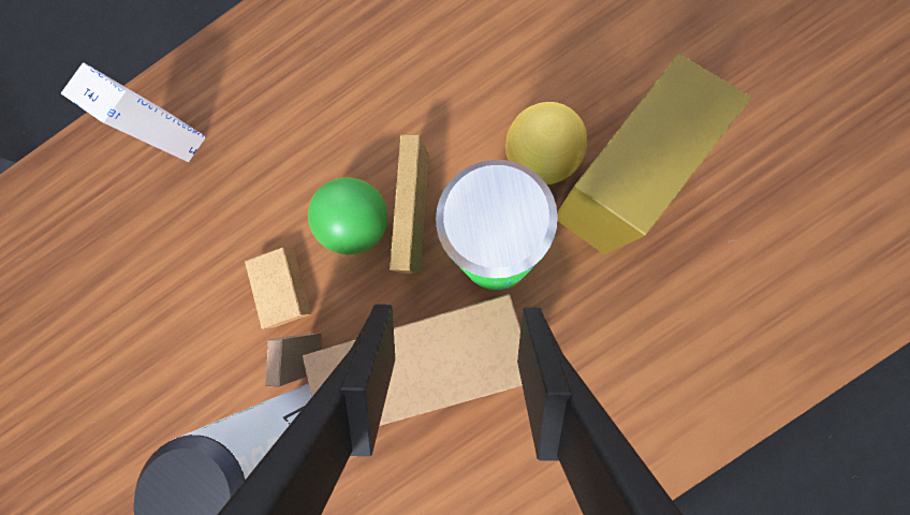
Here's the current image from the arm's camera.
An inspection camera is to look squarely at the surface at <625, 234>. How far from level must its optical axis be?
roughly 0°
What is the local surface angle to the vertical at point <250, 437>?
roughly 0°
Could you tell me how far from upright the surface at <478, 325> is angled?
roughly 90°
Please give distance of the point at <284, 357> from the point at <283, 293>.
roughly 2.4in
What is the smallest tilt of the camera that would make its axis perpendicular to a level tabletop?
roughly 10°
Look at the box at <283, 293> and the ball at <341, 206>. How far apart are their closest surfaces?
roughly 1.3in
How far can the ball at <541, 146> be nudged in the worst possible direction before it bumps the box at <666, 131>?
roughly 0.3in
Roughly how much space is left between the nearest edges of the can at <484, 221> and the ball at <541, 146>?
roughly 1.2in
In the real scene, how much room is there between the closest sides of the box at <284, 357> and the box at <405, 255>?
roughly 3.2in
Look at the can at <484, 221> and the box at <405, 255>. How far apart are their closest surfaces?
roughly 1.3in
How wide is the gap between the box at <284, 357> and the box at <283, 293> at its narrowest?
roughly 0.5in
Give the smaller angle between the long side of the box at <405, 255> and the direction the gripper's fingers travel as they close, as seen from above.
roughly 88°
